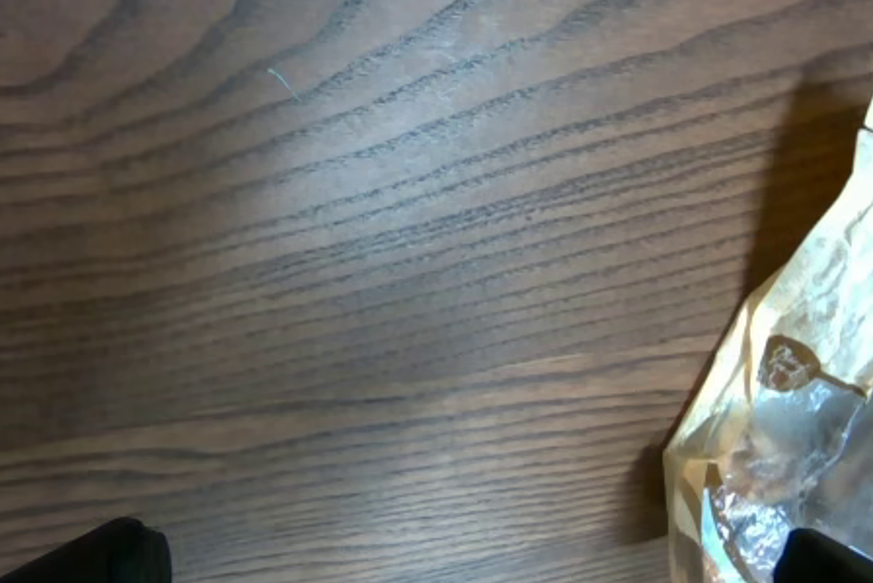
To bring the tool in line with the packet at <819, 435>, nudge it right.
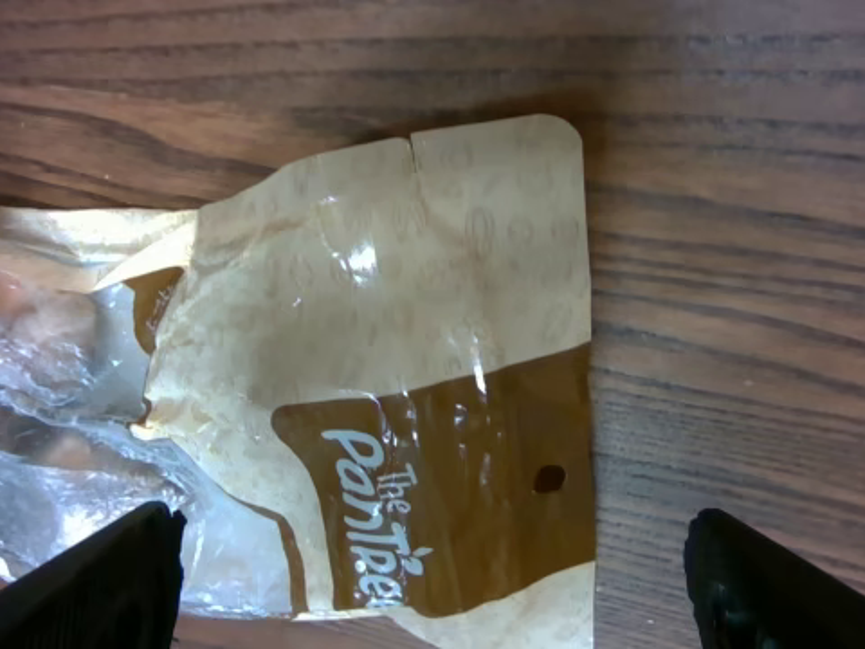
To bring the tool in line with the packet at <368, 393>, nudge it left.
